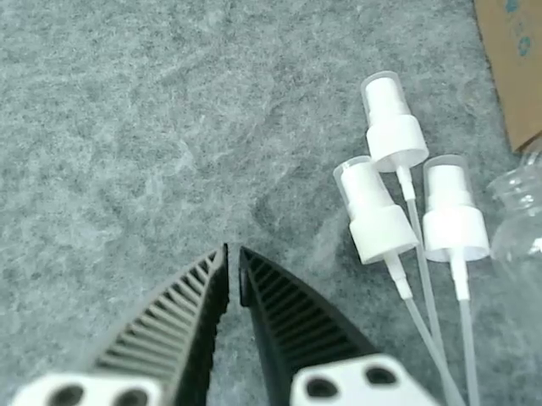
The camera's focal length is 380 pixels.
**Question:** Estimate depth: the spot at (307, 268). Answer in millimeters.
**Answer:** 156 mm.

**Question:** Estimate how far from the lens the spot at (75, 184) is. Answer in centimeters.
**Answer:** 17.5 cm.

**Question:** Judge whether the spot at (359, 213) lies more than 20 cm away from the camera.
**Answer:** Nope.

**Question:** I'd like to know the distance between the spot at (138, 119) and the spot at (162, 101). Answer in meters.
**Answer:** 0.015 m.

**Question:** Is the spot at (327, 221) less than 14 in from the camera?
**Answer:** Yep.

